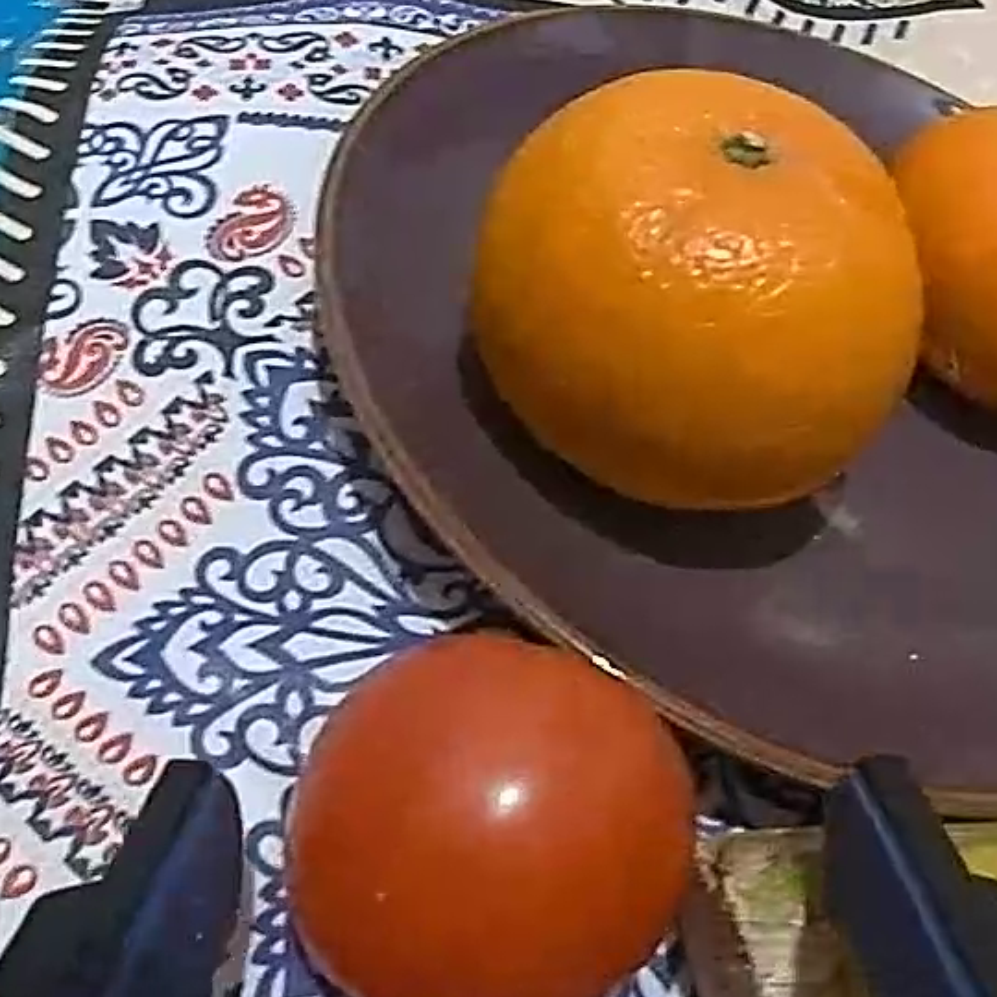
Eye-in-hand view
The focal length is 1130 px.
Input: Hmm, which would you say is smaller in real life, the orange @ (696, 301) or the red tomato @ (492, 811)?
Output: red tomato
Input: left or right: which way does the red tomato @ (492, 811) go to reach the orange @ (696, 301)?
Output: right
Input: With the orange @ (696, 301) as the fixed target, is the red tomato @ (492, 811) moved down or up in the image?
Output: up
